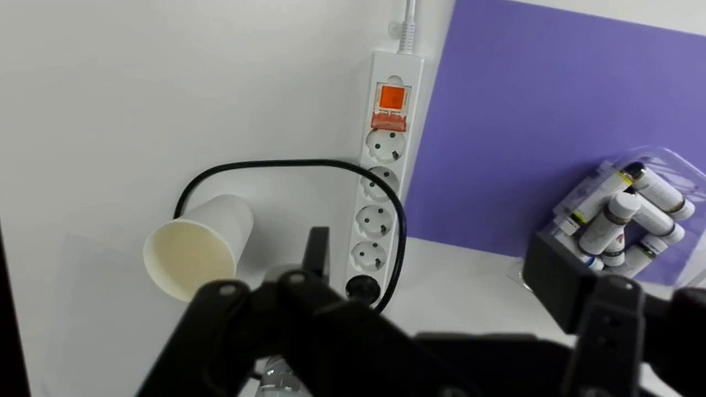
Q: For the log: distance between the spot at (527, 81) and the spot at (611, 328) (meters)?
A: 0.368 meters
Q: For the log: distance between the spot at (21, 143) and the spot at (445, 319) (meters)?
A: 0.549 meters
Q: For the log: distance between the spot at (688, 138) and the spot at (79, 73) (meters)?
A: 0.640 meters
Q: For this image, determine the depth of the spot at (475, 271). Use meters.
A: 0.489 meters
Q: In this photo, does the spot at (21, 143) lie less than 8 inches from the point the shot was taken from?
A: nope
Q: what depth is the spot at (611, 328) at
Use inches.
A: 3.6 inches
